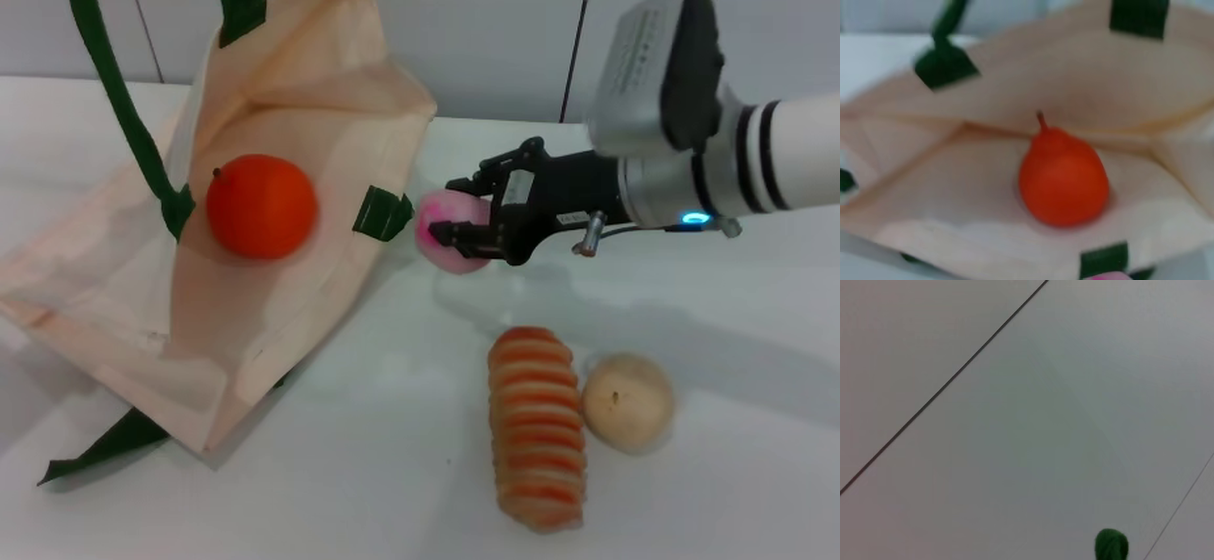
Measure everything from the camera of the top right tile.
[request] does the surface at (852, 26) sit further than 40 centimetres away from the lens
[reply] yes
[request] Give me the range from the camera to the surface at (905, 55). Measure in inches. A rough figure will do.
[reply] 25 inches
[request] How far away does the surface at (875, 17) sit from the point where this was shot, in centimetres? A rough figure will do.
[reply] 67 centimetres
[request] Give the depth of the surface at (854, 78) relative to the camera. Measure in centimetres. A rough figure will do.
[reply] 53 centimetres
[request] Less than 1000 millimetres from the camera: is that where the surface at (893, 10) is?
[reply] yes
